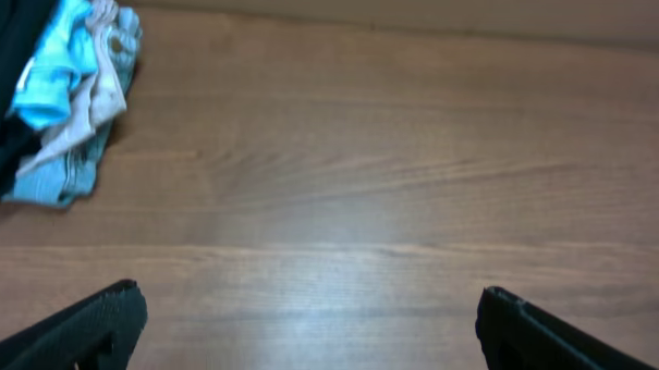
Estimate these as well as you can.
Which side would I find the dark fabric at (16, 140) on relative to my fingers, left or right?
Left.
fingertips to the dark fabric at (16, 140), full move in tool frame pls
10.7 inches to the left, 1.6 inches down, 9.2 inches forward.
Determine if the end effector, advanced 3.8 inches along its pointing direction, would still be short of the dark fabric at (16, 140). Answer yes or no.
Yes.
